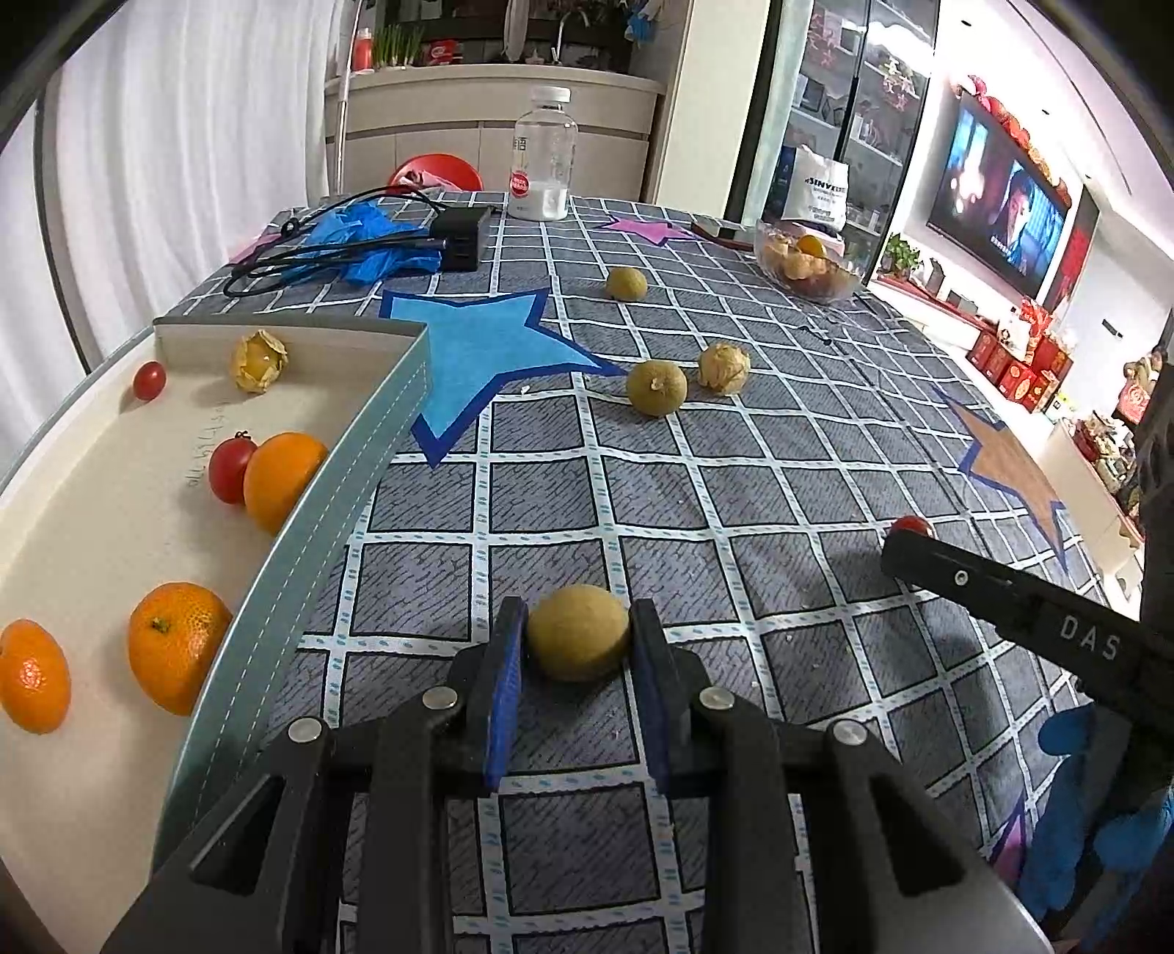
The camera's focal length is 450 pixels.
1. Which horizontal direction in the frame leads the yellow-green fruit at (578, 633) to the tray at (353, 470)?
left
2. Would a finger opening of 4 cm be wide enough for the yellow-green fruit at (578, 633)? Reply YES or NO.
YES
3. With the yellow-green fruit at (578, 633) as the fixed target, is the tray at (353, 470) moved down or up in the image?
down
